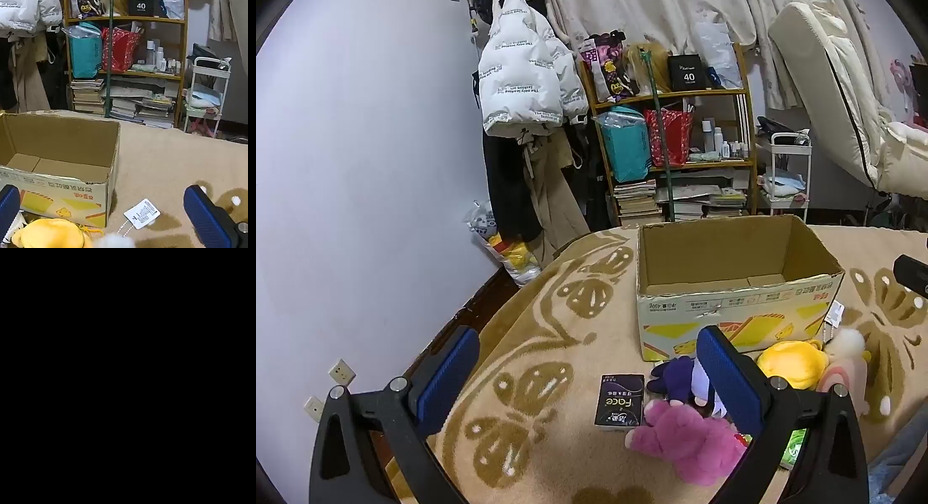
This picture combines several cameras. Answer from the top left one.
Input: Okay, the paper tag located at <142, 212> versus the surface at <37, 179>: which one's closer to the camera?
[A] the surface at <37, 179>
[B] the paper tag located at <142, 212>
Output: [A] the surface at <37, 179>
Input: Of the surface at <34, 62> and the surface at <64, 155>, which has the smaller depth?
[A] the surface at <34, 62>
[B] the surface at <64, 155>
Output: [B] the surface at <64, 155>
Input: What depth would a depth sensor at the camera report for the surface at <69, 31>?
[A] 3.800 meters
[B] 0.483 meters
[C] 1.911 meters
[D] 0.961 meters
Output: [D] 0.961 meters
